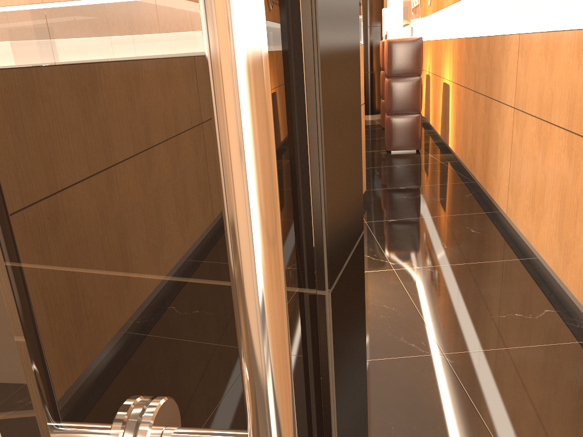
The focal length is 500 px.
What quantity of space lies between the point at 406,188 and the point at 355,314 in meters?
4.05

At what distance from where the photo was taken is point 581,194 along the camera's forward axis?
2.57 meters

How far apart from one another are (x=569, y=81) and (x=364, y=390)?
83.3 inches

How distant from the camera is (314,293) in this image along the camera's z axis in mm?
1065

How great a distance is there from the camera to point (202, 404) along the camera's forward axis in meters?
0.35

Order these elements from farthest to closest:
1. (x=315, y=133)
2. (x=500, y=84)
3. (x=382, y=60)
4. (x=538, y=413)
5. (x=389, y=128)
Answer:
(x=382, y=60)
(x=389, y=128)
(x=500, y=84)
(x=538, y=413)
(x=315, y=133)

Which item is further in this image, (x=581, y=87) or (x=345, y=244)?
(x=581, y=87)

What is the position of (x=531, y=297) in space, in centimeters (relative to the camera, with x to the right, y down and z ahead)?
(138, 46, 291)

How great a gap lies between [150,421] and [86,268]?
9 centimetres

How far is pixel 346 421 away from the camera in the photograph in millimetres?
1340

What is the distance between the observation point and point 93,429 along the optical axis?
0.69 ft

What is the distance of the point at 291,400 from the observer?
24cm

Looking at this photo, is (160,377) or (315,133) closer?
(160,377)

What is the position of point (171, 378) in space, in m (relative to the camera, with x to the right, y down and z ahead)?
(-0.07, 0.09, 0.29)

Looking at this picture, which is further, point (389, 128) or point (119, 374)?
point (389, 128)

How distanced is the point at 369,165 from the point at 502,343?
160 inches

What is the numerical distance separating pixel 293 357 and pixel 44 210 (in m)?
0.62

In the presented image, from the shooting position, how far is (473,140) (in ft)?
16.8

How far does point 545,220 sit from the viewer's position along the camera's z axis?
3.10 metres

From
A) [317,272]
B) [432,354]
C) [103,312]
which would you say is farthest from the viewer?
[432,354]

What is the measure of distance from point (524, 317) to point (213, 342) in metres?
2.72

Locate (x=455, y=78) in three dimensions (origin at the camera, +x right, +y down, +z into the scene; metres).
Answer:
(1.99, -1.70, 6.14)

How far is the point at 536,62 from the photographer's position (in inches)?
127
